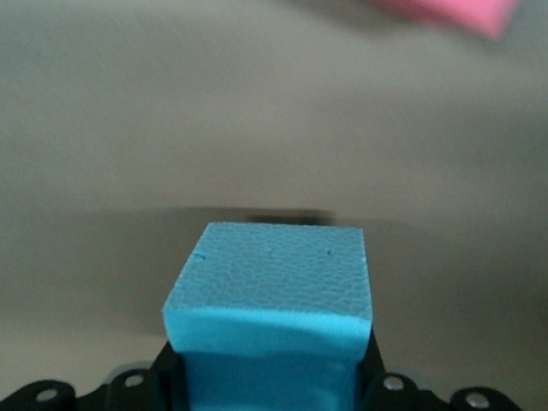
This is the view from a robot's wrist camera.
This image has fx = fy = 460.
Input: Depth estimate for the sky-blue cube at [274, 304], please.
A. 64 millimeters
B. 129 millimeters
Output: B.
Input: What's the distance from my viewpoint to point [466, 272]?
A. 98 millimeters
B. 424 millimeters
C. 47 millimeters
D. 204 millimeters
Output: D.
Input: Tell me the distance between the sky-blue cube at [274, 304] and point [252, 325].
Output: 8 millimeters
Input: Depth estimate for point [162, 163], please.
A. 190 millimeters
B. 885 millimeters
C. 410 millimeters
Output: A.
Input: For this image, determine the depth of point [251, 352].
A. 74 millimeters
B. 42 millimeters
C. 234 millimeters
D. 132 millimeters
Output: D.
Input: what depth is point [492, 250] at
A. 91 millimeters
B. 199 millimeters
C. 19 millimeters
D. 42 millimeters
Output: B.
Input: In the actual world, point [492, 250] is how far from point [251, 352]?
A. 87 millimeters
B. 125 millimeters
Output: B.
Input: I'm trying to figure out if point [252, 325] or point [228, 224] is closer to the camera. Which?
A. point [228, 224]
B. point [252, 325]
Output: B.
